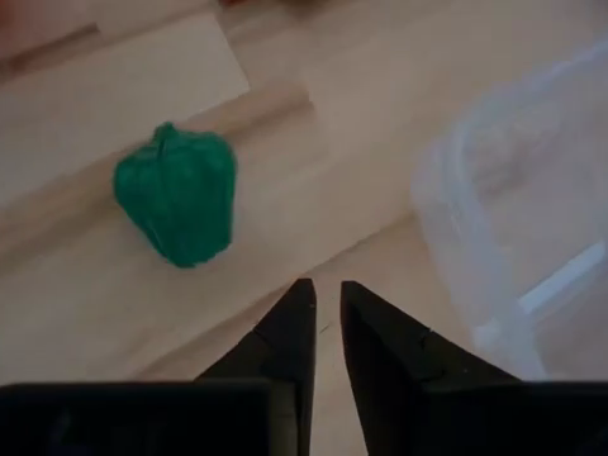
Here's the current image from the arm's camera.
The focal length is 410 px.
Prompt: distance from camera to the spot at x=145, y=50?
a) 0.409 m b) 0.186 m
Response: b

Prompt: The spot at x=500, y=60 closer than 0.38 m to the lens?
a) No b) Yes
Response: b

